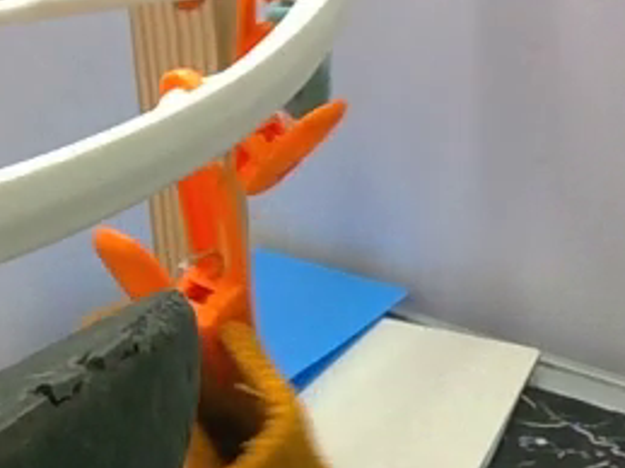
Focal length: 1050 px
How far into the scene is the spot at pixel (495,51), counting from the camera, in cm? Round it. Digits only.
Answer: 74
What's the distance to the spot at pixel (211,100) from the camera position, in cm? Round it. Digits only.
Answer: 21
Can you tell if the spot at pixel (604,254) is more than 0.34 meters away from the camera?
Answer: yes
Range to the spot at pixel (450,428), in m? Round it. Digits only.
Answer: 0.74
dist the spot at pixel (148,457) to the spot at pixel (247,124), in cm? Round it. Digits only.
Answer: 9
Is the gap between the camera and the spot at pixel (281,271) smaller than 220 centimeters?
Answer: yes
